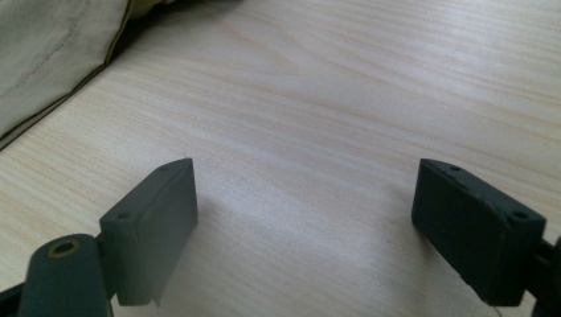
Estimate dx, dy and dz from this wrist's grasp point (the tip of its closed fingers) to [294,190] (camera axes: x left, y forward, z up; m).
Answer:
(0.003, 0.000, -0.004)

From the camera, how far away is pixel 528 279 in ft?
0.20

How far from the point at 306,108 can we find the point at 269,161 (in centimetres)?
3.2

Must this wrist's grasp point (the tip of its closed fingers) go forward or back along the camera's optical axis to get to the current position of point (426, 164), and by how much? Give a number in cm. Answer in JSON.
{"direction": "back", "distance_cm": 2.7}

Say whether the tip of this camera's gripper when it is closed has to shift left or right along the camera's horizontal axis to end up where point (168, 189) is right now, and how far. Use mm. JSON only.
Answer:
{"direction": "left", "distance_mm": 37}

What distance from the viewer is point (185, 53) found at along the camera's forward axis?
14.8 centimetres

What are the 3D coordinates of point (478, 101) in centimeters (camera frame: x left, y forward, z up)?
(-9.4, 13.4, 2.7)

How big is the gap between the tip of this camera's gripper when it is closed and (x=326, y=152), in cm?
1.7

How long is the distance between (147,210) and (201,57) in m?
0.11

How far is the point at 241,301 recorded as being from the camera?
0.09 meters

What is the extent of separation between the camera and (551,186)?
113 millimetres

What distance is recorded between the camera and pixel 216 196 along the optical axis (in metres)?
0.11

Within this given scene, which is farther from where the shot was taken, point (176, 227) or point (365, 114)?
point (365, 114)

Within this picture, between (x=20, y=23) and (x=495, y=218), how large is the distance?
21.0cm

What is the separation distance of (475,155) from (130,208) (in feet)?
0.42

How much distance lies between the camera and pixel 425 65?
5.69 inches

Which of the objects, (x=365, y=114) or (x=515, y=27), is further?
(x=515, y=27)

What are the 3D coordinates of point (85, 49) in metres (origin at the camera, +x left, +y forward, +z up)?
(0.099, 0.145, 0.056)

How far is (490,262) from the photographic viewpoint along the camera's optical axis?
0.06 meters

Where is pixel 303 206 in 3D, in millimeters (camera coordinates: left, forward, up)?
(-9, 109, -18)

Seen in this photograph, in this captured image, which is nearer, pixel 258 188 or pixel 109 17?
pixel 258 188

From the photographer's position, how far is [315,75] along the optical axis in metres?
0.14

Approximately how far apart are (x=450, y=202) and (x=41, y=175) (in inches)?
5.81

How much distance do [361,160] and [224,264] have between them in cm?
6.7

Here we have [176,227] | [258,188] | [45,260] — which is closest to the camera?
[45,260]

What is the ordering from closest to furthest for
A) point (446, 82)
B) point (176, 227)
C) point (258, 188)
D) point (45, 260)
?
point (45, 260)
point (176, 227)
point (258, 188)
point (446, 82)

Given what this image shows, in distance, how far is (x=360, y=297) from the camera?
0.10 meters
